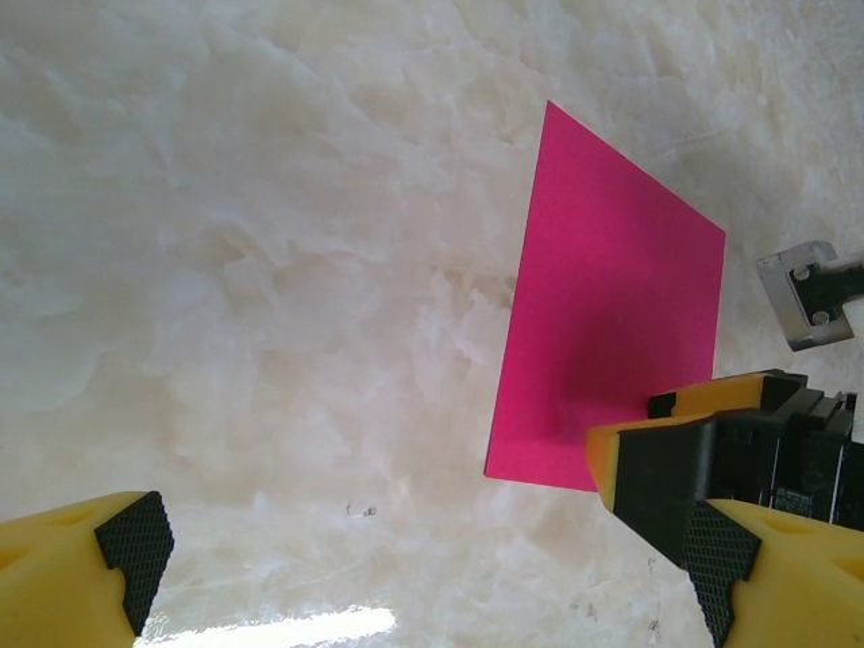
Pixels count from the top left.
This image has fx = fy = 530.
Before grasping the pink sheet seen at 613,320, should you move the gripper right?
Yes.
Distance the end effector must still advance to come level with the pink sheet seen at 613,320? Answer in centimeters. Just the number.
19.9
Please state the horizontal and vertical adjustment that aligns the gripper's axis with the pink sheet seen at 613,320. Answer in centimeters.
10.4 to the right, 5.4 down
